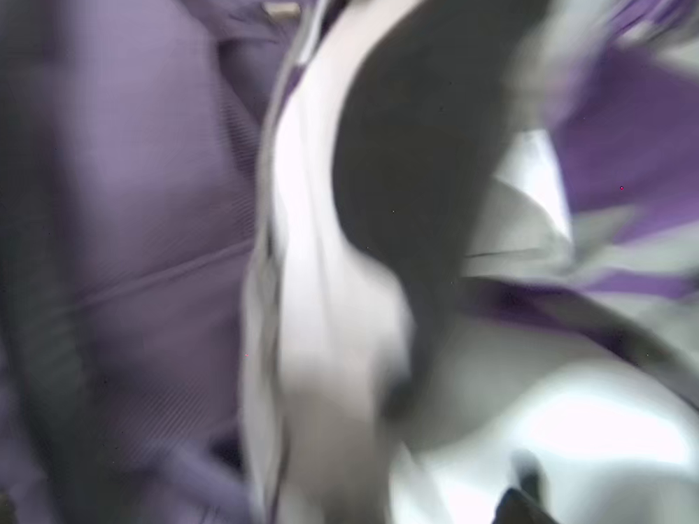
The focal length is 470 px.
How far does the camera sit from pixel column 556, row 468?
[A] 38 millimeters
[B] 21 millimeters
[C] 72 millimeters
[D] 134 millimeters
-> [D] 134 millimeters
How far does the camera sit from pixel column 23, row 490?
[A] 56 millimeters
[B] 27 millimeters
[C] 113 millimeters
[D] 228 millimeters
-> [C] 113 millimeters
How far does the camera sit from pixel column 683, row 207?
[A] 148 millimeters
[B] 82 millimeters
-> [A] 148 millimeters
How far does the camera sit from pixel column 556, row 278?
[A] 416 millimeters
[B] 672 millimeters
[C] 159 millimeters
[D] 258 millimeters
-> [C] 159 millimeters
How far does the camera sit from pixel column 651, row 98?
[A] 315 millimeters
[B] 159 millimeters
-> [B] 159 millimeters
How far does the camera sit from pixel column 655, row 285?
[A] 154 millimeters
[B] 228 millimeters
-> [A] 154 millimeters
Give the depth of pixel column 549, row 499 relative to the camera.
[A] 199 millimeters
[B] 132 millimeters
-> [B] 132 millimeters
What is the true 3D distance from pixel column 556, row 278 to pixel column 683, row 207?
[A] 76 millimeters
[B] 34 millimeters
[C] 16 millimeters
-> [B] 34 millimeters
